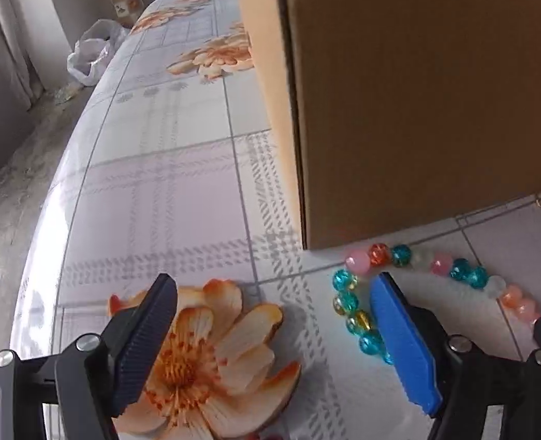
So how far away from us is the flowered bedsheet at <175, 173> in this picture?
Approx. 0.177 metres.
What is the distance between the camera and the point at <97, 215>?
Approx. 0.163 metres.
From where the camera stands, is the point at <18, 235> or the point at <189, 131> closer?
The point at <189, 131>.
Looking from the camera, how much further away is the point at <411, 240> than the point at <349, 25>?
Approx. 0.075 metres.
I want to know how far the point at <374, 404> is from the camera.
Approx. 0.099 metres.
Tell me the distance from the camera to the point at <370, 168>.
Approx. 0.102 metres.
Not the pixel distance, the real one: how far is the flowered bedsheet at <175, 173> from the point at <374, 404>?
Approx. 0.154 metres.
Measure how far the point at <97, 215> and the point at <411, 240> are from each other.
Approx. 0.166 metres.
